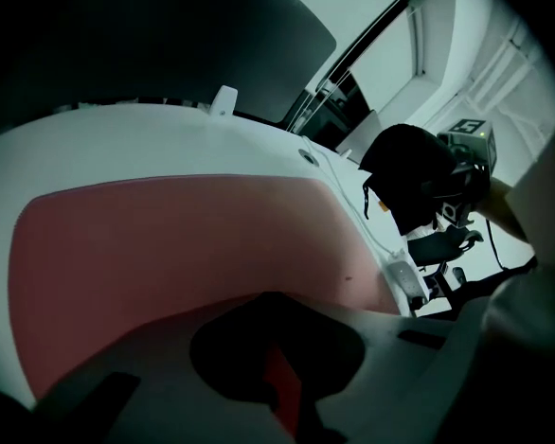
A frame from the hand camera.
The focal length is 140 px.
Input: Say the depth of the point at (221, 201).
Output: 12.9 centimetres
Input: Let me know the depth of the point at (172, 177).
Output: 11.2 centimetres
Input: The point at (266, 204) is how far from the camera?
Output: 16.3 centimetres
